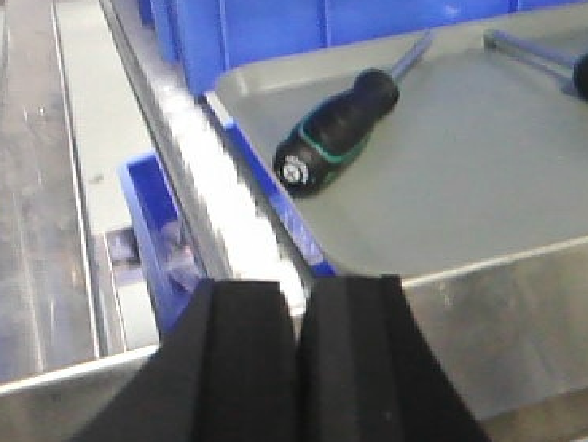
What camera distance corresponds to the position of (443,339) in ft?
0.909

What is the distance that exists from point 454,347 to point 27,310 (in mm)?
146

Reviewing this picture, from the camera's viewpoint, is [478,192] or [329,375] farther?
[478,192]

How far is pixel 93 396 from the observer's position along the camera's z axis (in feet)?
0.776

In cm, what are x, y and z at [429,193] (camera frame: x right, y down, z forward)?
(6.1, -1.2, 35.4)

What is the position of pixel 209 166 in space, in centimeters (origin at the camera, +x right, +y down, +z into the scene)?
(-4.3, -2.8, 40.2)

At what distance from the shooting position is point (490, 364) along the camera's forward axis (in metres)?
0.291

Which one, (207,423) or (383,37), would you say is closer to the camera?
(207,423)

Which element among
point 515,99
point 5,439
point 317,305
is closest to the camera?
point 317,305

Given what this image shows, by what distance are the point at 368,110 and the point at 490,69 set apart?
12.9 cm

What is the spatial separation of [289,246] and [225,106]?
0.134 metres

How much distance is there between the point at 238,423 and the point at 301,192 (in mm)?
262

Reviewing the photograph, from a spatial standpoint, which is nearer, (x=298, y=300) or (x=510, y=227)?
(x=298, y=300)

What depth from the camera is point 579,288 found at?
29.0 centimetres

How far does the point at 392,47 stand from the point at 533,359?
25.2cm

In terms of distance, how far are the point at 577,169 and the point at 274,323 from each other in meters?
0.287

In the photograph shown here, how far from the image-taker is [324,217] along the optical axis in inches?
13.52

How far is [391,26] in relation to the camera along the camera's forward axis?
496mm

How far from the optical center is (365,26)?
0.491m

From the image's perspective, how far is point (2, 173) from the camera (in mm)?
356

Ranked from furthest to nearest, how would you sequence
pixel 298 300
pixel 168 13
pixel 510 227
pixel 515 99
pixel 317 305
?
pixel 168 13 > pixel 515 99 > pixel 510 227 > pixel 298 300 > pixel 317 305

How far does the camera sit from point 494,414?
1.006 ft

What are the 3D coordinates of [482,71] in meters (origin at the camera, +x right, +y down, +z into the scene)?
(0.115, -0.091, 0.471)
